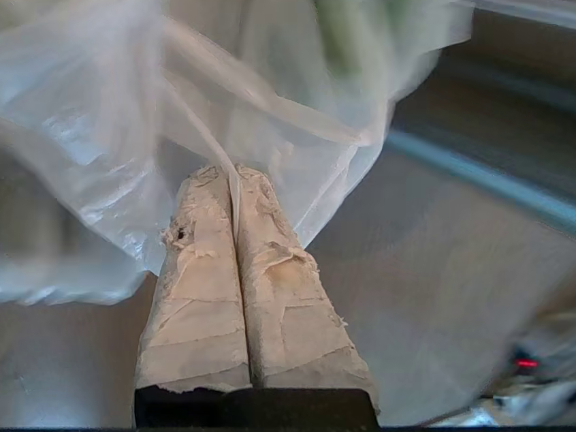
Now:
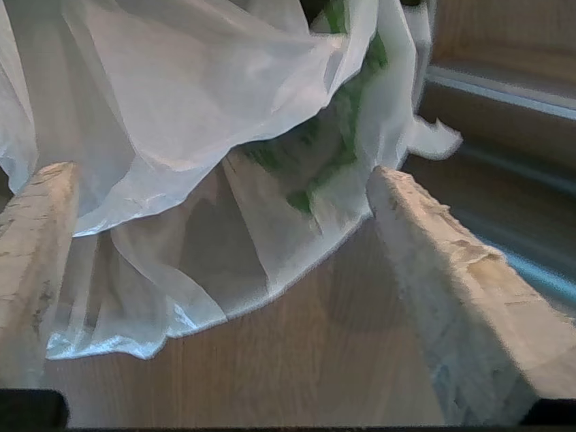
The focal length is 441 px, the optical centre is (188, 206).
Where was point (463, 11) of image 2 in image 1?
out of view
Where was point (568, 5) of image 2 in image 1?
out of view
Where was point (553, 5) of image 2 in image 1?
out of view
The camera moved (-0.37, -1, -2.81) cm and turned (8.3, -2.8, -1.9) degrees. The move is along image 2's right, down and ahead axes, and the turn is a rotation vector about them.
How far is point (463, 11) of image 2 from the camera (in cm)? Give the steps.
Same point in image 1: out of view, so can't triangulate
Depth by eye ≈ 50.0 cm
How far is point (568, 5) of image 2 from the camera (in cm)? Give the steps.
Same point in image 1: out of view, so can't triangulate
Depth by eye ≈ 54.1 cm
